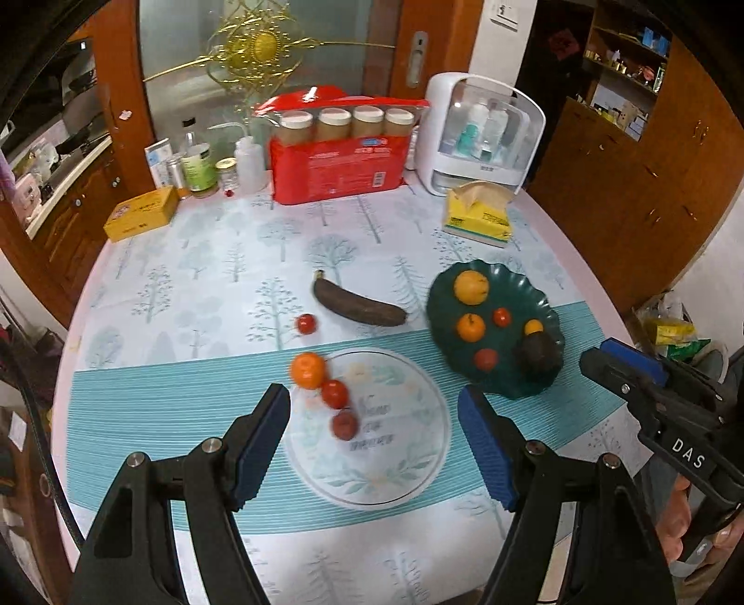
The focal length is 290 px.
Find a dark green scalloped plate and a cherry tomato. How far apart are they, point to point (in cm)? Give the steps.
Dark green scalloped plate: at (512, 291), depth ≈ 43.6 cm
Cherry tomato: at (334, 391), depth ≈ 30.7 cm
Gap across the image ≈ 30.4 cm
Depth gap = 43.6 − 30.7 = 12.9 cm
Total distance = √(gap across the image² + depth gap²) = √(30.4² + 12.9²) = 33.0 cm
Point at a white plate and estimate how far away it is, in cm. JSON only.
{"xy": [396, 454], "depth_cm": 29.7}
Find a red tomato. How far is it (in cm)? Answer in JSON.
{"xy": [344, 425], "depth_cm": 28.7}
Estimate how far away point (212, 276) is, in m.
0.411
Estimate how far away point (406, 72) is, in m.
0.486
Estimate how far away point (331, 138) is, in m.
0.423
